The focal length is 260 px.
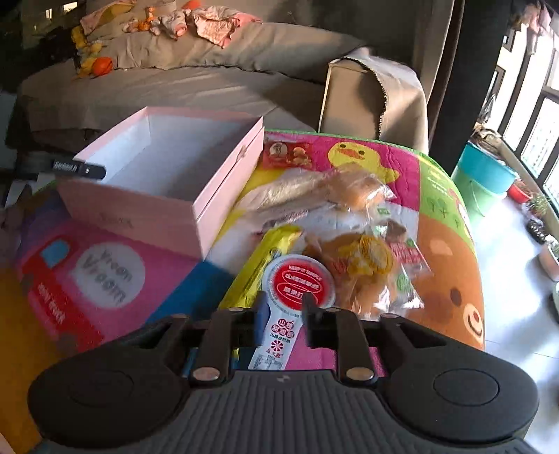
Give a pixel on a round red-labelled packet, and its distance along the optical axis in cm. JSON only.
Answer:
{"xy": [297, 279], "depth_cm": 21.1}

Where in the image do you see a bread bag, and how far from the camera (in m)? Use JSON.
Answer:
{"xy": [314, 189], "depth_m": 0.288}

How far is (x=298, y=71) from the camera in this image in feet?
3.40

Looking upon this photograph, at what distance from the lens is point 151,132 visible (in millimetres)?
340

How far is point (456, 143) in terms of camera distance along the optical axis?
0.94 m

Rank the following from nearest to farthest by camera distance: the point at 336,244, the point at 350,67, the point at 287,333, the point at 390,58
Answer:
the point at 287,333, the point at 336,244, the point at 350,67, the point at 390,58

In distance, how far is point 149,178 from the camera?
295mm

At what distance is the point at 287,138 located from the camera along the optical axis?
41.1 centimetres

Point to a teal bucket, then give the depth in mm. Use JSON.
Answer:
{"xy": [486, 175], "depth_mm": 928}

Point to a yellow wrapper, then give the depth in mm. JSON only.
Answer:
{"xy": [266, 258], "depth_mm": 222}

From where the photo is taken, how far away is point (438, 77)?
665 mm

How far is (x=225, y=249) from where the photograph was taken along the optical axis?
9.69 inches

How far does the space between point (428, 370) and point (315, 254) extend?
182mm

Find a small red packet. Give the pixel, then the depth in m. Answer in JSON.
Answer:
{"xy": [287, 154], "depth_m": 0.350}

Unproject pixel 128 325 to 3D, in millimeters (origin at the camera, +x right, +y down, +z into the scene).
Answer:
(-128, 72, 177)

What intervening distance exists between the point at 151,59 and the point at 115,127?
1457 mm

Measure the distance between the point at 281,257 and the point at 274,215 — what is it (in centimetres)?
5.4

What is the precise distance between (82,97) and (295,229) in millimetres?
1392

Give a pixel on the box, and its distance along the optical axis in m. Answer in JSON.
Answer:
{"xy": [227, 182], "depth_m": 0.246}

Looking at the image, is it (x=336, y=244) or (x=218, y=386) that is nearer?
(x=218, y=386)

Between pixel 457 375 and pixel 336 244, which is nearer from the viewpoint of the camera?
pixel 457 375

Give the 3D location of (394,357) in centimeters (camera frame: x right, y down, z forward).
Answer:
(3.4, 3.7, 6.8)

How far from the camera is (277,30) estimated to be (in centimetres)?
95.4
